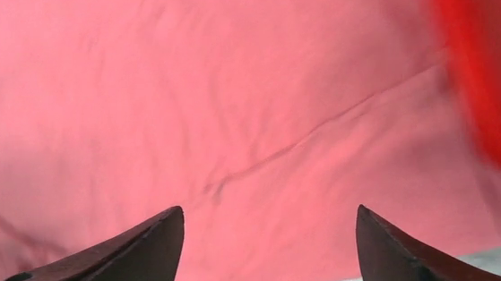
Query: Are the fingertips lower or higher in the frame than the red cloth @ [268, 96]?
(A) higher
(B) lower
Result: B
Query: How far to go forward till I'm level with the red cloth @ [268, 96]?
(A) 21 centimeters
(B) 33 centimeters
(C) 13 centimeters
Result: C
